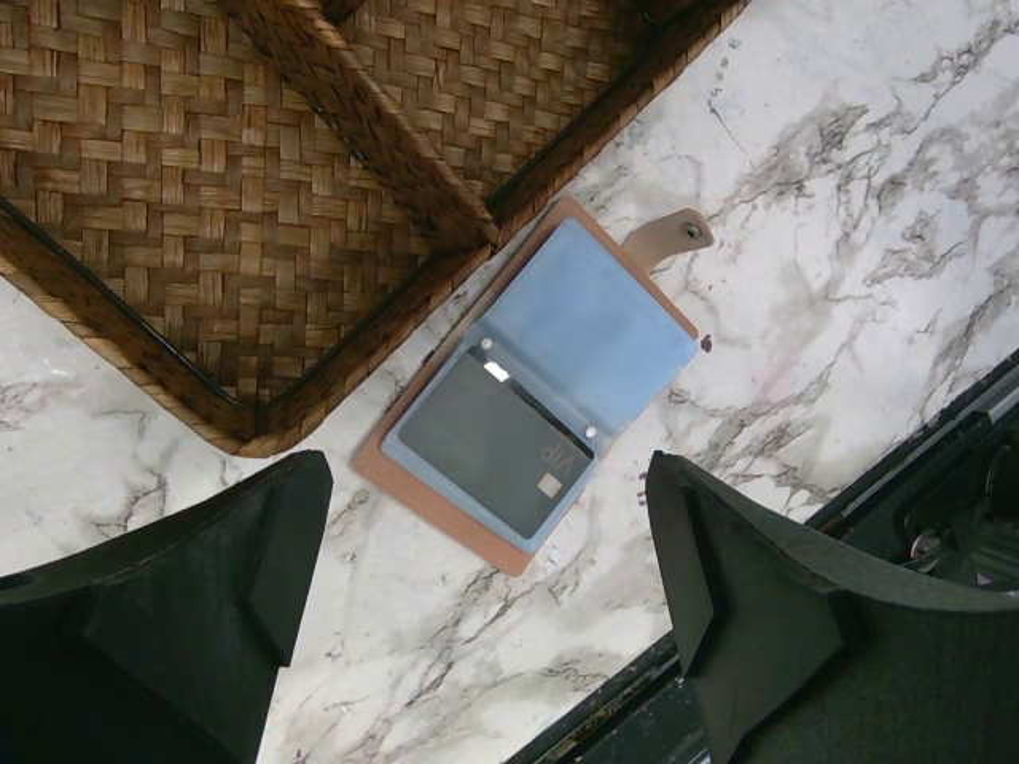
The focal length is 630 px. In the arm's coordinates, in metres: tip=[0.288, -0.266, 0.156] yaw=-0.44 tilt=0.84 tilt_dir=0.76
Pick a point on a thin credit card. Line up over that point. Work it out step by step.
Thin credit card: pixel (480, 428)
Where the gripper would land: (380, 399)
Gap right in the picture ≈ 0.043 m
Gap up in the picture ≈ -0.014 m
Picture right, in the arm's axes = (cos(yaw), sin(yaw)) = (cos(-0.44), sin(-0.44)) = (0.905, -0.426)
Picture up, in the arm's axes = (-sin(yaw), cos(yaw)) = (0.426, 0.905)
Move = gap right · picture right + gap up · picture up = 0.043 · (0.905, -0.426) + (-0.014) · (0.426, 0.905) = (0.033, -0.031) m
Target = tip + move = (0.288, -0.266) + (0.033, -0.031) = (0.321, -0.297) m
Length of the move = √(0.033² + (-0.031)²) = 0.045 m
Lined up to begin with (within 0.02 m)? 0.045 ≥ 0.02, so no
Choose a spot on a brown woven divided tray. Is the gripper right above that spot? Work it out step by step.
Brown woven divided tray: pixel (249, 194)
Where the gripper would land: (380, 399)
Gap right in the picture ≈ -0.052 m
Gap up in the picture ≈ 0.085 m
Picture right, in the arm's axes = (cos(yaw), sin(yaw)) = (cos(-0.44), sin(-0.44)) = (0.905, -0.426)
Picture up, in the arm's axes = (-sin(yaw), cos(yaw)) = (0.426, 0.905)
Move = gap right · picture right + gap up · picture up = -0.052 · (0.905, -0.426) + 0.085 · (0.426, 0.905) = (-0.011, 0.099) m
Target = tip + move = (0.288, -0.266) + (-0.011, 0.099) = (0.277, -0.167) m
Length of the move = √((-0.011)² + 0.099²) = 0.100 m
Lined up (within 0.02 m)? 0.100 ≥ 0.02, so no
